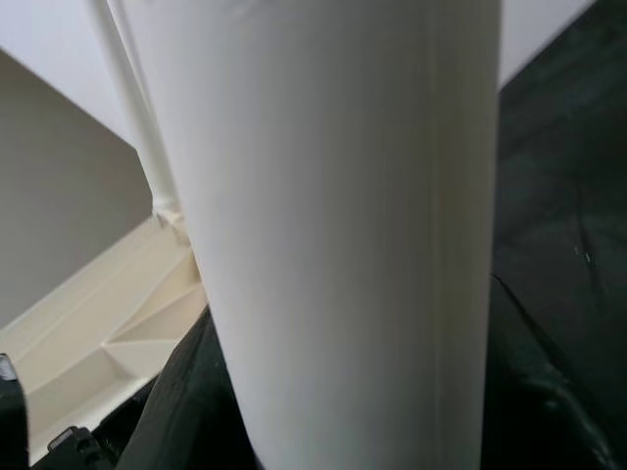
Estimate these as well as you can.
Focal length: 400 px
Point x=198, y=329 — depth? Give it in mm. approximately 71 mm
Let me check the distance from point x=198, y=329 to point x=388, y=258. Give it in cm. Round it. approximately 4 cm
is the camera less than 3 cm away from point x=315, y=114 no
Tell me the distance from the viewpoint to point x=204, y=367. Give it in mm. approximately 64 mm
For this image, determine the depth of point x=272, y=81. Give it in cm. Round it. approximately 6 cm
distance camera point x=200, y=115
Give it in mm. approximately 60 mm
